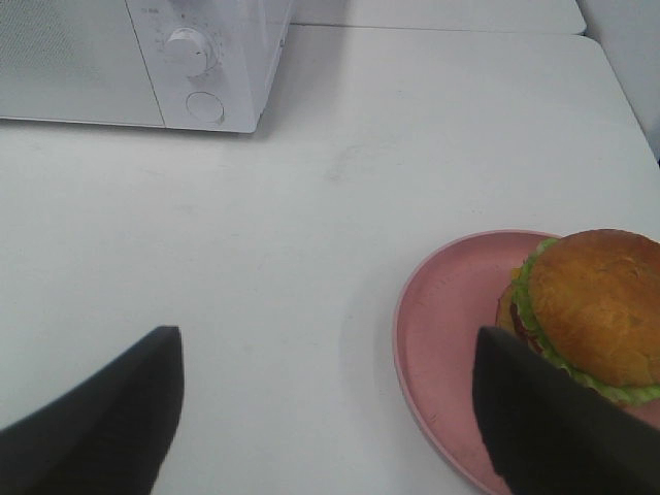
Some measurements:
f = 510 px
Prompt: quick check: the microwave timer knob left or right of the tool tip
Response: Confirmed: left.

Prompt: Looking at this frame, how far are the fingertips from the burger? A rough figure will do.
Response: roughly 276 mm

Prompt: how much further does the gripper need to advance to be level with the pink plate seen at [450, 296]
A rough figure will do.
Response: I'd say 253 mm.

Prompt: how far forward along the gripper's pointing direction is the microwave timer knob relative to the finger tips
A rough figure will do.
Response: About 353 mm, forward only.

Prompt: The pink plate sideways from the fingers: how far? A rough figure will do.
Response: Roughly 98 mm right.

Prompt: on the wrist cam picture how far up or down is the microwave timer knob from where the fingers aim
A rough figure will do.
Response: Around 57 mm up, I think.

